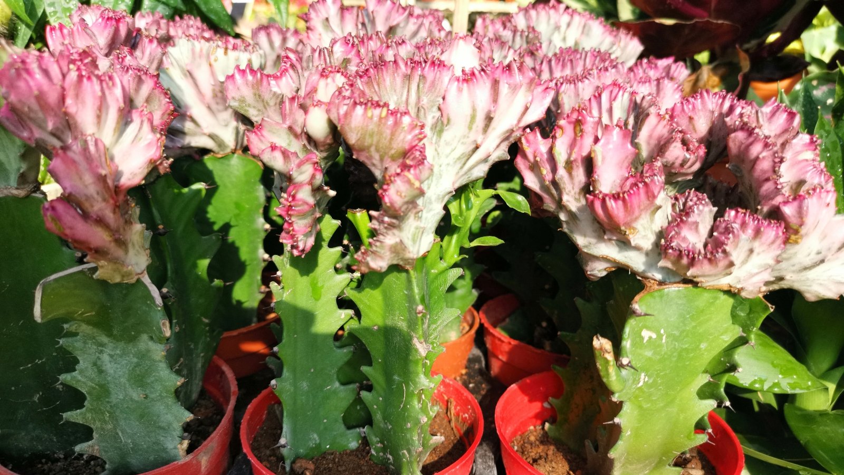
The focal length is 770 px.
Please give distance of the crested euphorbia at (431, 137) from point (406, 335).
~8.5 cm
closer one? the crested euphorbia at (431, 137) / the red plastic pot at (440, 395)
the crested euphorbia
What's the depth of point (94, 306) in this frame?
~30.6 cm
